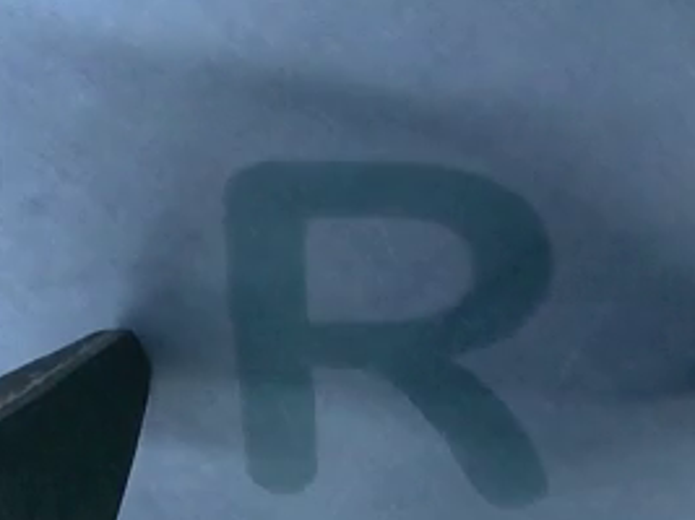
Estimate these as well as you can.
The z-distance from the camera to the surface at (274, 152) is 13.9 centimetres.
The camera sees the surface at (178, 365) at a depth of 15.5 centimetres.
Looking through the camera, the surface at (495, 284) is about 14.1 centimetres away.
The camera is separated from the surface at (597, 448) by 14.9 centimetres.
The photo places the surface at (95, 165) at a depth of 14.4 centimetres.
